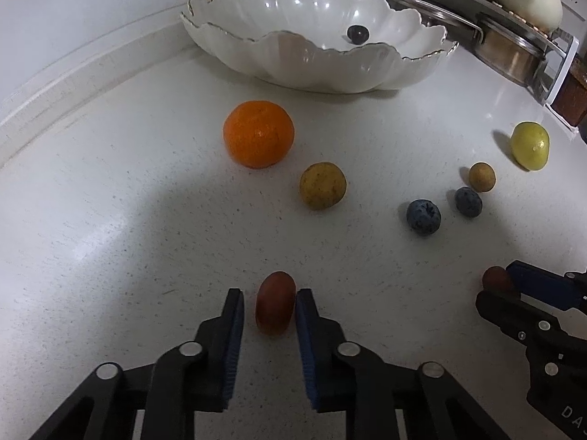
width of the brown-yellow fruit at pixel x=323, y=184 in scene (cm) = 2.8
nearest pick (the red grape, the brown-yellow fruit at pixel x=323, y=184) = red grape
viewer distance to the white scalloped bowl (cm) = 17.2
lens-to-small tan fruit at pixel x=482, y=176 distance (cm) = 16.0
